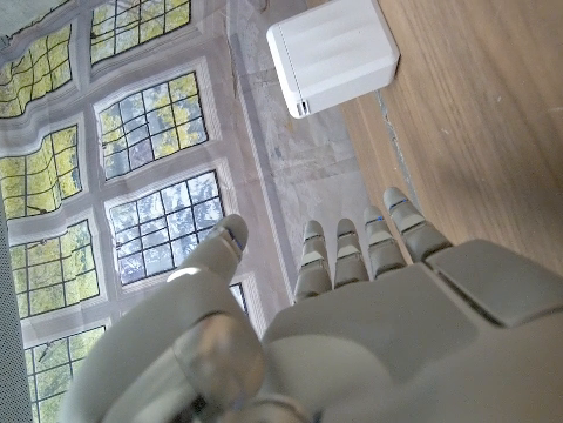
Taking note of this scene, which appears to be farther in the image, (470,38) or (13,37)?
(13,37)

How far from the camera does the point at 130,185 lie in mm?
636

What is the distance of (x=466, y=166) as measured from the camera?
155 millimetres

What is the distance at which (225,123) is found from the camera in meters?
0.596

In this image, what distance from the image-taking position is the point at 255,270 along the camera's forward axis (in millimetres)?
538

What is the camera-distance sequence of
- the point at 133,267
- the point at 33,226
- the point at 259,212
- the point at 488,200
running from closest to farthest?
the point at 488,200 < the point at 259,212 < the point at 133,267 < the point at 33,226

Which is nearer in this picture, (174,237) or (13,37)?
(174,237)

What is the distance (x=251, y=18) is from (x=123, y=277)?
60.9 cm

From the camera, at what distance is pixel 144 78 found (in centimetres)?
66.4

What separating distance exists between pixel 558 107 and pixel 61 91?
3.174 feet

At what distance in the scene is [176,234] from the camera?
0.588 m

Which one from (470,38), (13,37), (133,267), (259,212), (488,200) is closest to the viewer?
(470,38)

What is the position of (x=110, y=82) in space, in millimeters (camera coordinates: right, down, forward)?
(-408, -286, 692)

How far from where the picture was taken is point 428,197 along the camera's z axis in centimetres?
22.6

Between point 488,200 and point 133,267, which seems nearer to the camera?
point 488,200

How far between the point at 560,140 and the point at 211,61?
663 millimetres

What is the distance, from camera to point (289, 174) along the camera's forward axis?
55.5cm

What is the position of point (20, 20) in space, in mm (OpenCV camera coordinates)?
(-759, -515, 873)

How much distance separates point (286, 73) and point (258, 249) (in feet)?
1.226

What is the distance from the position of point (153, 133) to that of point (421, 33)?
608 mm

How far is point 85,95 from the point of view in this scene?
2.347 feet

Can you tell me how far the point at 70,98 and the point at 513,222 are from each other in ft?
3.045

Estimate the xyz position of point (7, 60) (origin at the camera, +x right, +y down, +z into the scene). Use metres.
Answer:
(-0.777, -0.396, 0.852)
